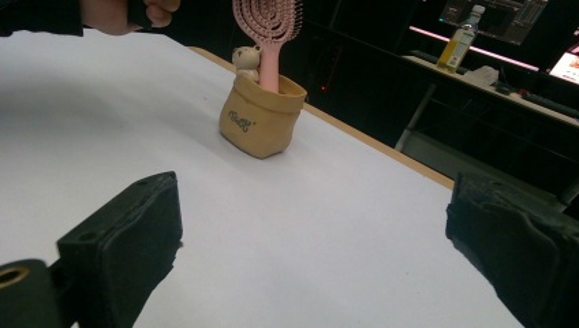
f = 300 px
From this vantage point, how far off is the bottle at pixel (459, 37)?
Its depth is about 1148 mm.
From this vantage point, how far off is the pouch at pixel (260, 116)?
Its depth is about 301 mm.
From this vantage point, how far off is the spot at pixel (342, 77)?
Its depth is about 1881 mm.
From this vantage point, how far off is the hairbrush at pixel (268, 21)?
Its depth is about 312 mm.
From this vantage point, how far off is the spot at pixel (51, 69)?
Its depth is about 354 mm.
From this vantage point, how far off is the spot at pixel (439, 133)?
Its depth is about 1647 mm.
